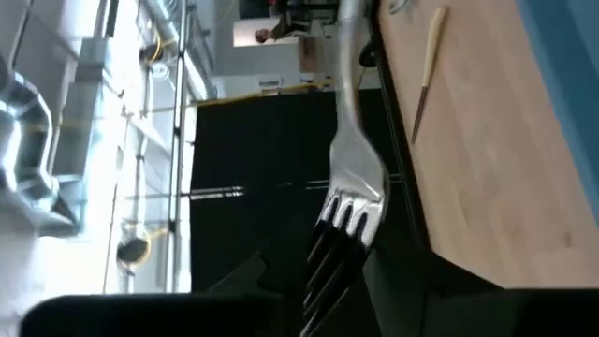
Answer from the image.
- Measure the gap from the fingertips to the fork seen at 352,213. No need to be exact.
- 0.01 m
